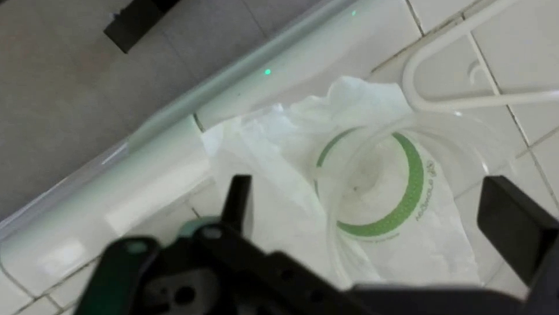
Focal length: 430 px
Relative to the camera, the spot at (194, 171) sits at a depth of 11.1 in.
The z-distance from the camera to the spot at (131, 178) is 11.1 in.
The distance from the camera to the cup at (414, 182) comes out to 11.7 in.
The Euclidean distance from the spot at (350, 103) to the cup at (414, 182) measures 2.9 in.
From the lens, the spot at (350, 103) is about 11.0 in away.
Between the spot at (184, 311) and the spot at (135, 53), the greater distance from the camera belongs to the spot at (135, 53).
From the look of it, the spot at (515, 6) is 11.1 in from the camera.
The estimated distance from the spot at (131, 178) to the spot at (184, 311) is 7.1 in.
